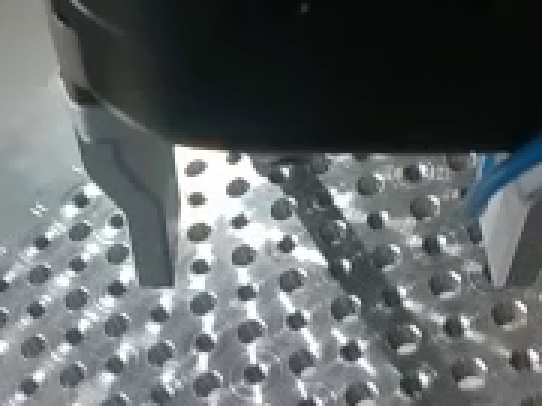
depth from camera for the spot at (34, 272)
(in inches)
12.1
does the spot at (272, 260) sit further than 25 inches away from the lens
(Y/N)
N
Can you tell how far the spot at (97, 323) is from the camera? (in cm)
28.3
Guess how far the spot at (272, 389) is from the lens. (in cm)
25.0
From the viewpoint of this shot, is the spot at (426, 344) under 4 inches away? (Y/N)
N
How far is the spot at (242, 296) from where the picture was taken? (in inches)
10.8
